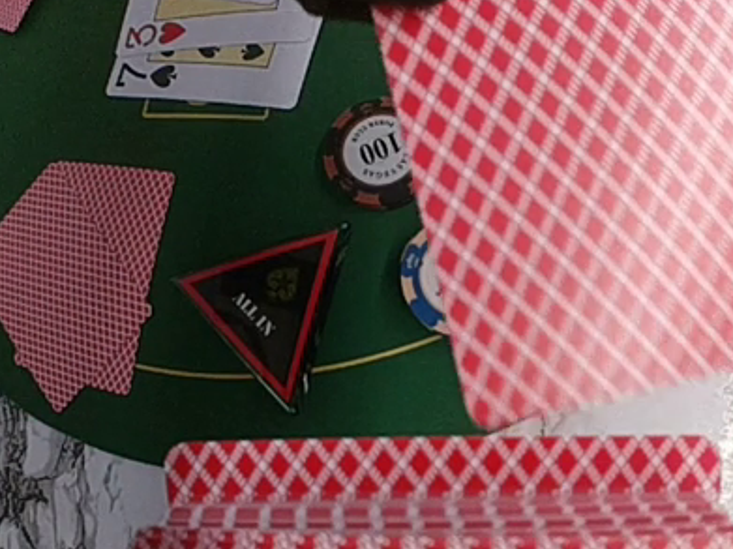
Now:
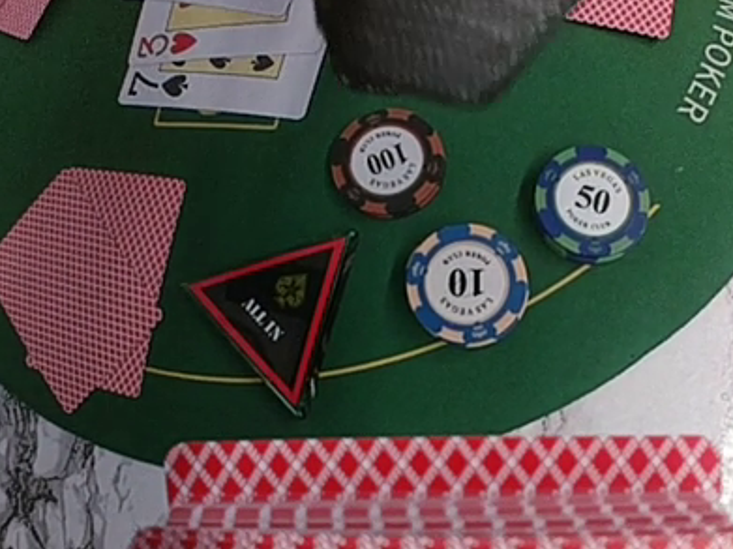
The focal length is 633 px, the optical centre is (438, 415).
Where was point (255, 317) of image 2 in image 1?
[246, 312]
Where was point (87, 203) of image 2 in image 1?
[75, 197]
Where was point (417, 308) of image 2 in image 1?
[411, 301]
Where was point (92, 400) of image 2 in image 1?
[82, 397]
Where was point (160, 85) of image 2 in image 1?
[148, 76]
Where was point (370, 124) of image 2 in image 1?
[363, 113]
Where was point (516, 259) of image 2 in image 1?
hidden
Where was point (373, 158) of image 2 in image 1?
[366, 147]
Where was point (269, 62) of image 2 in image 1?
[259, 51]
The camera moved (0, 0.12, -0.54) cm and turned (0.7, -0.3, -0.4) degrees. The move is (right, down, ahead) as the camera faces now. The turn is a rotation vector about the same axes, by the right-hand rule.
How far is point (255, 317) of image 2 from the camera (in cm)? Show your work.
In image 1: (246, 312)
Lens distortion: too large to triangulate
Estimated depth ≈ 21.4 cm
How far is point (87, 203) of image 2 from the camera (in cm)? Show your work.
In image 1: (75, 197)
Lens distortion: too large to triangulate
Estimated depth ≈ 22.7 cm
